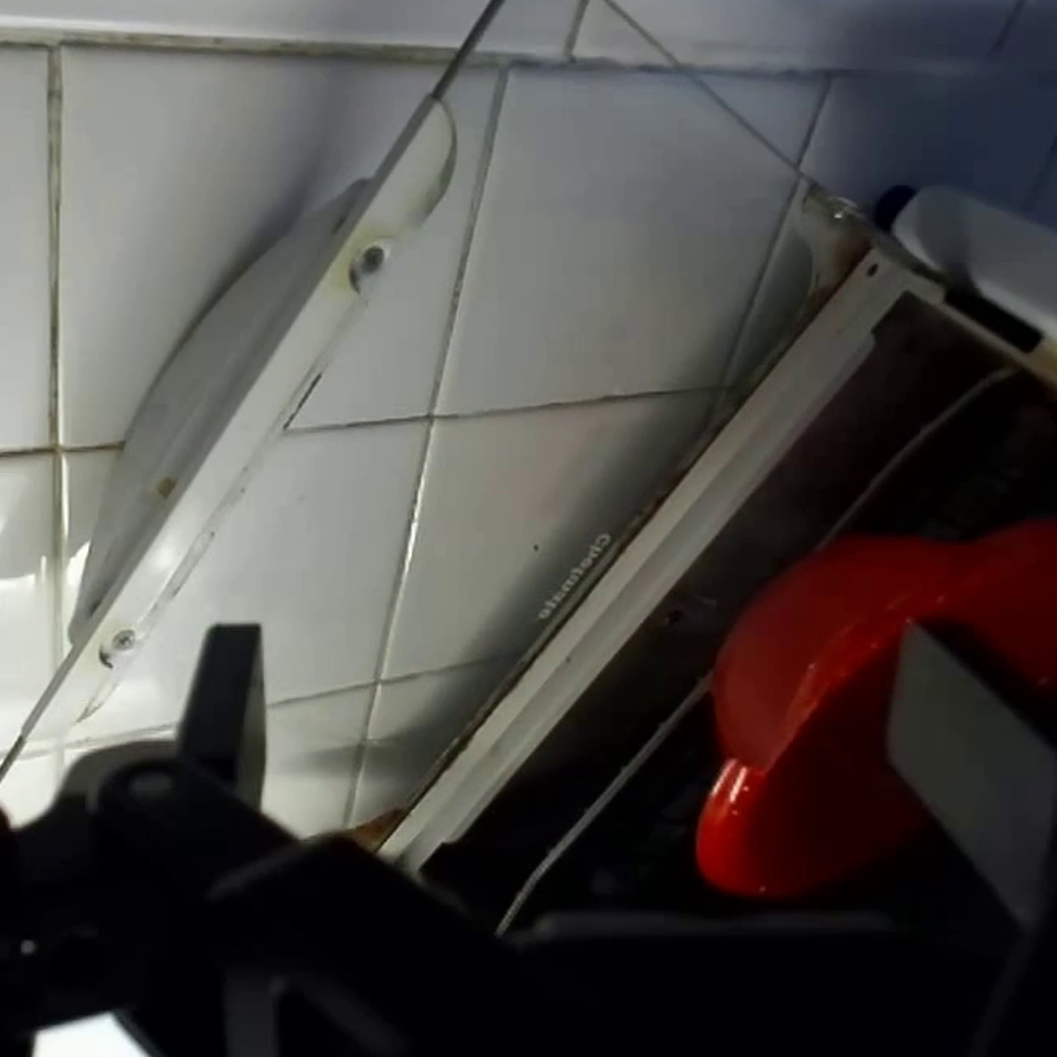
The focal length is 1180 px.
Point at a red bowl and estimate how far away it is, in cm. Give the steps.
Location: (814, 763)
Endpoints: (695, 849), (1044, 518)
Size in pixels = √((1044 - 695)² + (849 - 518)²) = 481 px
Real size ≈ 13.9 cm
Distance = focal length · real size / size in pixels = 1180 · 13.9 / 481 = 34.1 cm
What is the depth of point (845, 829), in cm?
37.1
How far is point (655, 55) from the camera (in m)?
0.314
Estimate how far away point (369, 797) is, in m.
0.461
